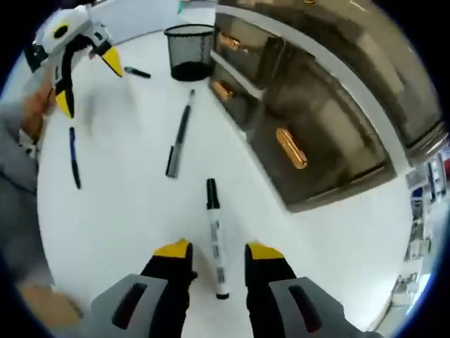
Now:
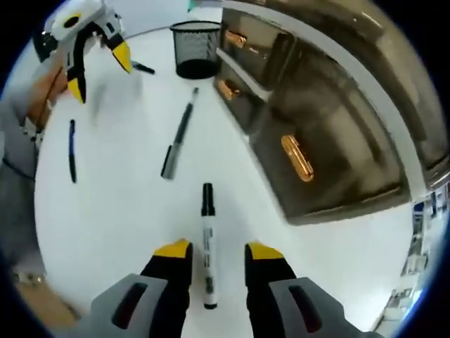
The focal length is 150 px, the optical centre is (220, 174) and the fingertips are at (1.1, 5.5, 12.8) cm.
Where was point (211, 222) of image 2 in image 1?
[217, 214]
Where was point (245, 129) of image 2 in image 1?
[241, 126]
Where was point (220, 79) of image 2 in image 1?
[214, 81]
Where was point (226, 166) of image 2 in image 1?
[226, 162]
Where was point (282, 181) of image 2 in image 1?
[279, 172]
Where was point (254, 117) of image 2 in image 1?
[250, 115]
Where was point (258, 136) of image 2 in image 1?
[255, 133]
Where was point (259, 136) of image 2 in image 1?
[255, 133]
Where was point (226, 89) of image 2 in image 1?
[221, 90]
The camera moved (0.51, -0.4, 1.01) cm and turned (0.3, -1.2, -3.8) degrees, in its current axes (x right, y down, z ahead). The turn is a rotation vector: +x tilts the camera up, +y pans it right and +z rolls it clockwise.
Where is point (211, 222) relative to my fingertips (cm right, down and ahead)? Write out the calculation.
In image 1: (217, 214)
Lens distortion: small
With the camera's turn undone = (217, 214) rotated by (-0.3, 1.2, 3.8) degrees = (217, 215)
Disparity in y = 215 - 222 = -7 px, too small to triangulate
Estimated depth ≈ 13.8 cm
Right of the camera = (x - centre x) × depth / focal length = (211 - 220) × 13.8 / 150 = -0.8 cm
Down from the camera = (y - centre y) × depth / focal length = (222 - 174) × 13.8 / 150 = 4.4 cm
Offset = (right, down, depth) - fingertips = (-0.8, 4.4, 13.8) - (1.1, 5.5, 12.8) = (-1.9, -1.1, 1.0) cm
Between the fingers? maybe
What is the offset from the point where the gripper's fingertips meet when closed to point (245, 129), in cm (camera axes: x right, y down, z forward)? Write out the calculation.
In image 1: (241, 126)
Lens distortion: small
With the camera's turn undone = (241, 126) rotated by (-0.3, 1.2, 3.8) degrees = (247, 128)
Disparity in x = 247 - 245 = 2 px, too small to triangulate
Estimated depth ≈ 16.5 cm
Right of the camera ≈ 2.8 cm
Down from the camera ≈ -5.2 cm
Offset = (right, down, depth) - fingertips = (2.8, -5.2, 16.5) - (1.1, 5.5, 12.8) = (1.7, -10.7, 3.7) cm
Between the fingers? no
